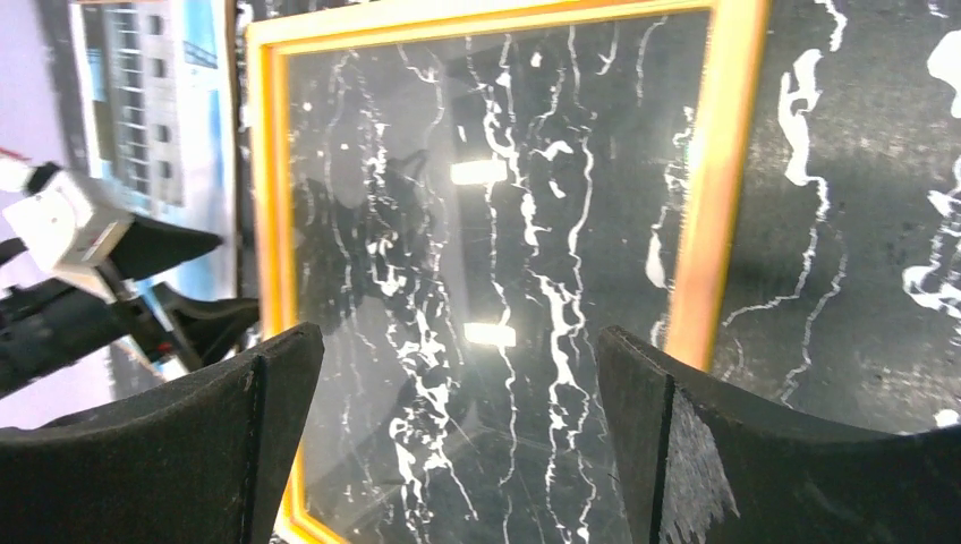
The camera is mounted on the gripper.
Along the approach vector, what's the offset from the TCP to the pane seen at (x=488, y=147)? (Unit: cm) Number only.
15.4
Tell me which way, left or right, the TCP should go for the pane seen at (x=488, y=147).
right
